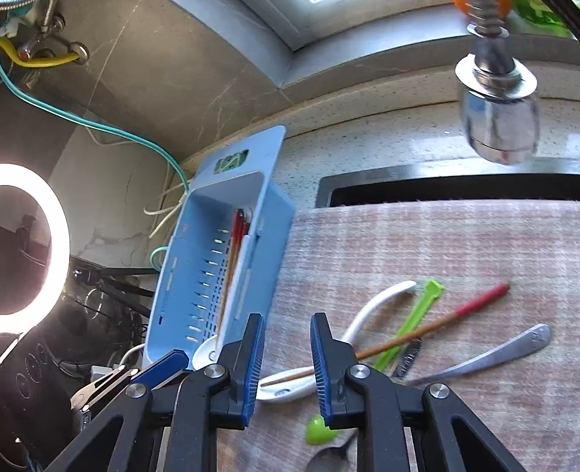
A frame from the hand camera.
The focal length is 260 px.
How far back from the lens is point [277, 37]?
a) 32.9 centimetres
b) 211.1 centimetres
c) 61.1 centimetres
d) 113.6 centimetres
a) 32.9 centimetres
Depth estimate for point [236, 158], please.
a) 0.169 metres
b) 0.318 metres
b) 0.318 metres
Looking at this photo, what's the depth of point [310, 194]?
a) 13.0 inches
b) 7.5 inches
a) 13.0 inches
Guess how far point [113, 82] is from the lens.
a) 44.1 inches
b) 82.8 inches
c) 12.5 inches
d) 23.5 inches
c) 12.5 inches
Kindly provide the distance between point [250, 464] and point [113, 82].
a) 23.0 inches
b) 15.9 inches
a) 23.0 inches
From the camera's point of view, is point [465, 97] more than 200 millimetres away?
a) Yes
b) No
b) No
